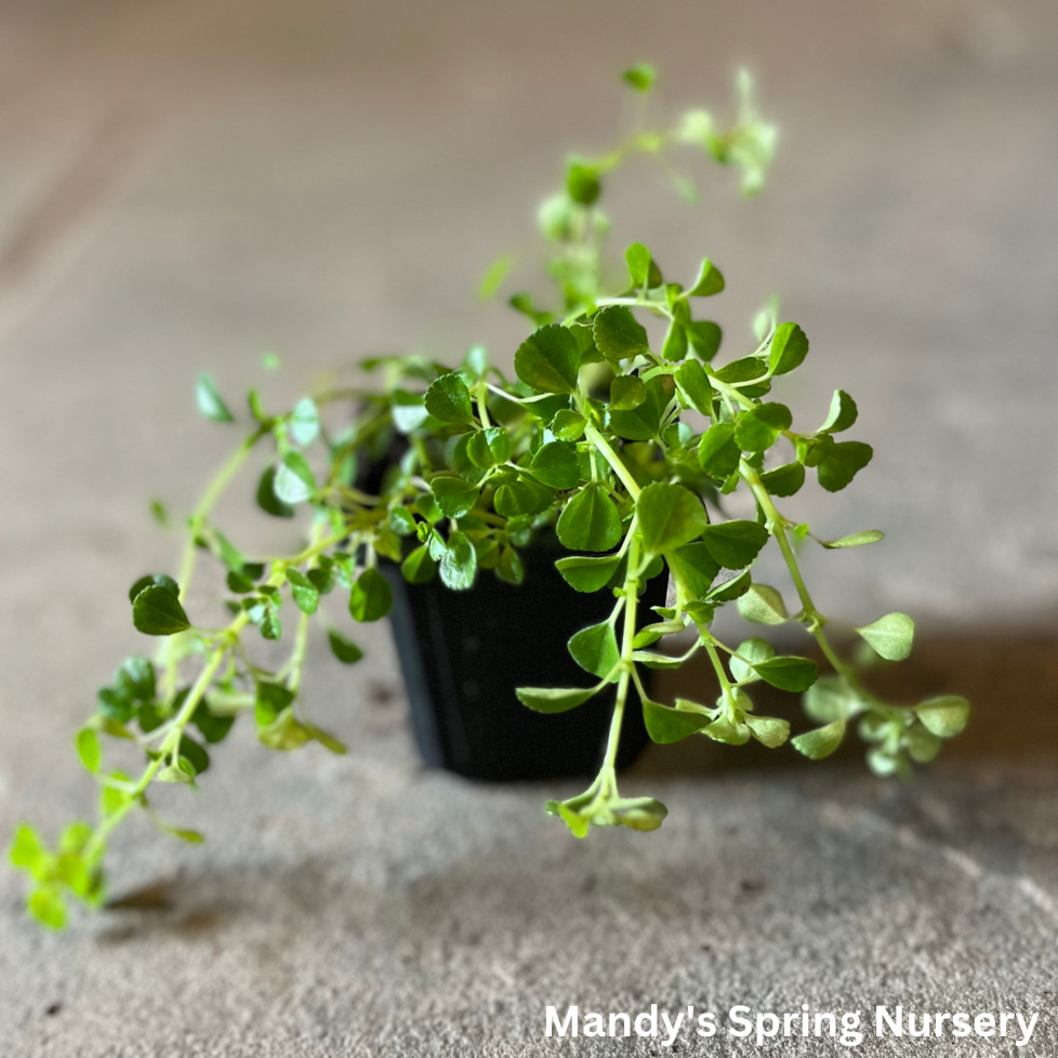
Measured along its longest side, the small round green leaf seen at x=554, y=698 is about 1.5 cm.
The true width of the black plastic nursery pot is 7.6 cm.
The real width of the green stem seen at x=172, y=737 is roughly 0.3 cm.
